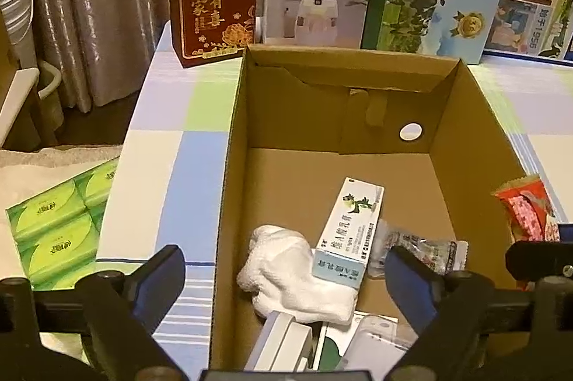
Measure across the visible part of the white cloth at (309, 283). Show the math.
Physical span ≈ 8.5 cm
Edge pixels: (245, 262), (356, 299)
Apparent span = √((356 − 245)² + (299 − 262)²) = 117 px
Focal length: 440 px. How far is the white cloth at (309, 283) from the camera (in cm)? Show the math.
Depth = focal length × physical span / apparent span = 440 × 8.5 / 117 = 32.0 cm
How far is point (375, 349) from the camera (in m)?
0.28
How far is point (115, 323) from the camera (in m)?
0.07
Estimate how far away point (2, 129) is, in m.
0.94
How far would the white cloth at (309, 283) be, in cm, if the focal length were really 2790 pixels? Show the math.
Depth = focal length × physical span / apparent span = 2790 × 8.5 / 117 = 202.7 cm
